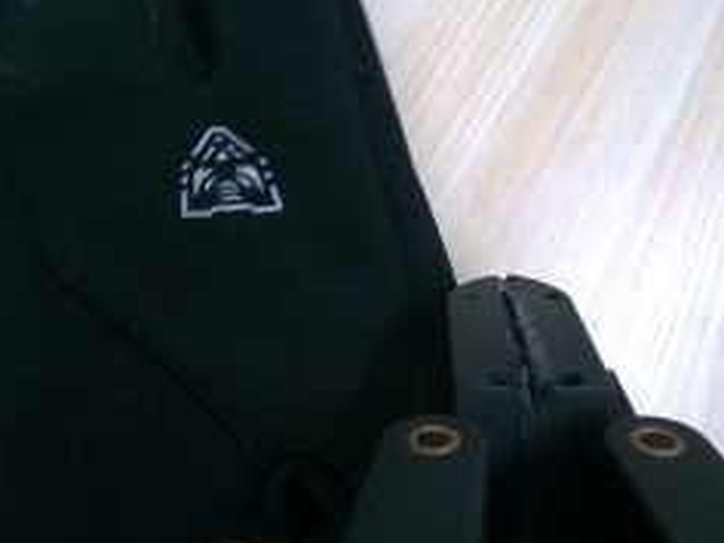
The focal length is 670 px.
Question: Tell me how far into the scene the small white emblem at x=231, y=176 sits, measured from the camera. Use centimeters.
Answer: 10.2 cm

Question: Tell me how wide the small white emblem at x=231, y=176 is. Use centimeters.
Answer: 1.3 cm

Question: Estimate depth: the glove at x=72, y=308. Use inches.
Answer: 3.6 in

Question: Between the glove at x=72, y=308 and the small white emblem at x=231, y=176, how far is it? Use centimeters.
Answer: 2.9 cm

